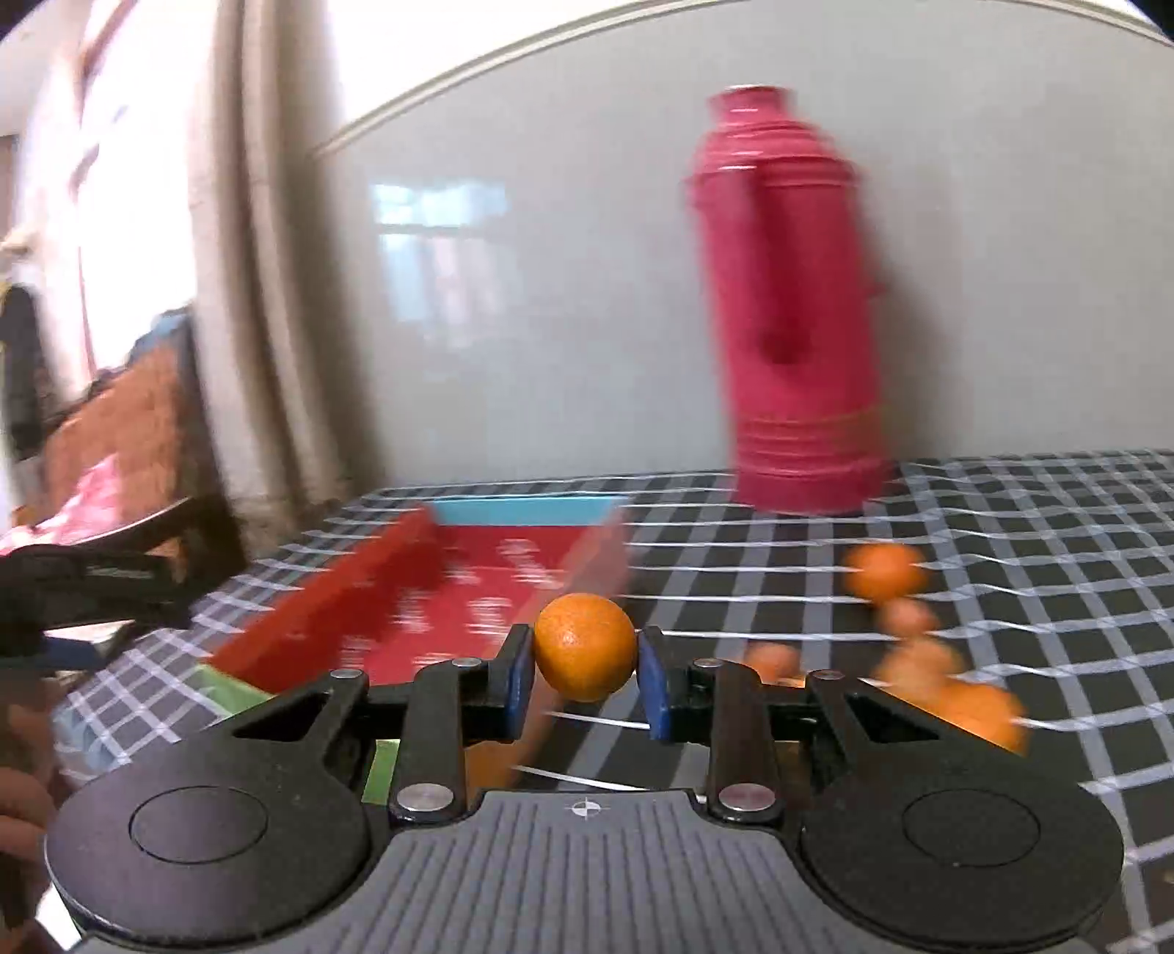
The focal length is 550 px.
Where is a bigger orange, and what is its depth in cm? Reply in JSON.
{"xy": [585, 641], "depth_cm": 12.2}
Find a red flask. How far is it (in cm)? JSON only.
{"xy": [772, 190], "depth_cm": 32.5}
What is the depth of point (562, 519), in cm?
38.2
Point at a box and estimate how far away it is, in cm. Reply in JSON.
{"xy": [442, 584], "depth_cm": 40.5}
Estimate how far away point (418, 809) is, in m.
0.06
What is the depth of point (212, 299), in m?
0.59
